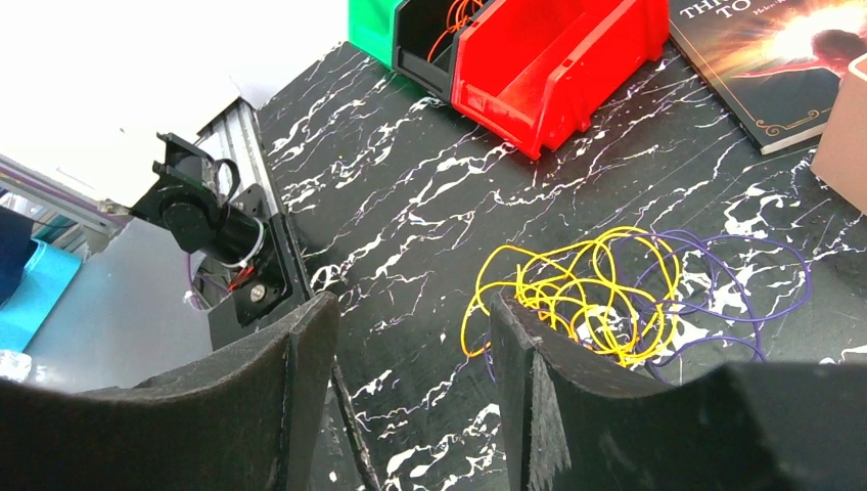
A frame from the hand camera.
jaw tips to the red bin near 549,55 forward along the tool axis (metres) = 0.354
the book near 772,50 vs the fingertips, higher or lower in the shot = higher
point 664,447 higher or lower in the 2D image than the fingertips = lower
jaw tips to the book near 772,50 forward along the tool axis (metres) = 0.246
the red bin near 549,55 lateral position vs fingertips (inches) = right: 5.1
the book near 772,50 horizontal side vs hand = right
